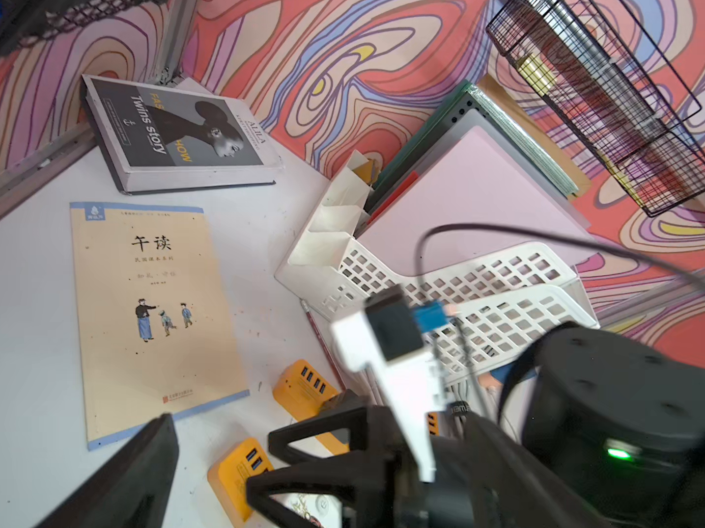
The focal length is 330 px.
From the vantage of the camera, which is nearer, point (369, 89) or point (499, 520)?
point (499, 520)

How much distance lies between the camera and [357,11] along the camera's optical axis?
0.574 m

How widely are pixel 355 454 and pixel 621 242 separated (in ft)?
2.941

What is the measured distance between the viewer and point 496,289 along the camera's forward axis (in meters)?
0.525

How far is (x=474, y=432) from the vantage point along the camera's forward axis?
9.3 centimetres

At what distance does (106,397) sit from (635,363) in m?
0.399

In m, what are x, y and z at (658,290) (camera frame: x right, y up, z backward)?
(0.736, -0.059, -0.889)

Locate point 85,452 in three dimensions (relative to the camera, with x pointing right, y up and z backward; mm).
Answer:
(-236, -157, -272)

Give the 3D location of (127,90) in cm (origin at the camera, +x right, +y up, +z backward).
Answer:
(-33.3, 24.2, -44.4)

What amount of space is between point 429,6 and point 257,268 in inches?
20.04

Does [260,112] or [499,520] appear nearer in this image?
[499,520]

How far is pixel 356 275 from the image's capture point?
1.878 ft

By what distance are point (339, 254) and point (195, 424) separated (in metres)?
0.301

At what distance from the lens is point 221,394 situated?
367mm

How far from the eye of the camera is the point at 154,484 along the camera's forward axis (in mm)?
86

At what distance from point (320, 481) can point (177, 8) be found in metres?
0.717

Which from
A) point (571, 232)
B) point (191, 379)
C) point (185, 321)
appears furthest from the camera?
point (571, 232)

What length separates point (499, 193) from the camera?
1.445ft

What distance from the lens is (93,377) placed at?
0.979 ft

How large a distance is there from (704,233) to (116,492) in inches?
42.97

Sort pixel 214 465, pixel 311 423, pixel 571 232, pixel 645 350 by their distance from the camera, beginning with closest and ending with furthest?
pixel 645 350
pixel 311 423
pixel 214 465
pixel 571 232

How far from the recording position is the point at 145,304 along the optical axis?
35.9 cm

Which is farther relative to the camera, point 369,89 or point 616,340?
point 369,89
